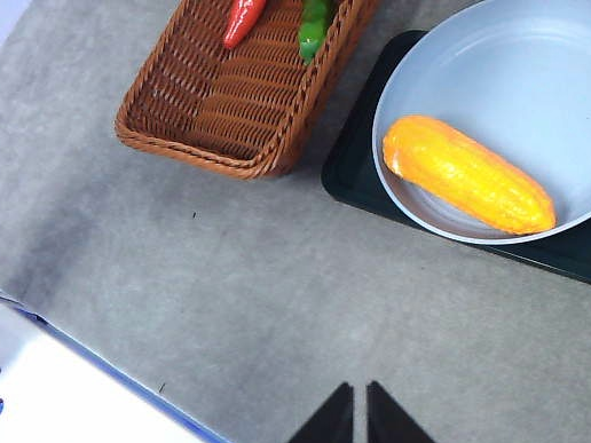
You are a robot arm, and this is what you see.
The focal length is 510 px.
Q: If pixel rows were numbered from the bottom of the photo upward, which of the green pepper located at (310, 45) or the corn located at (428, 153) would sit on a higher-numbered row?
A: the green pepper
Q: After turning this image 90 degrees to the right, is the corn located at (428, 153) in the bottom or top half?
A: bottom
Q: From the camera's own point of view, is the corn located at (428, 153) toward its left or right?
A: right
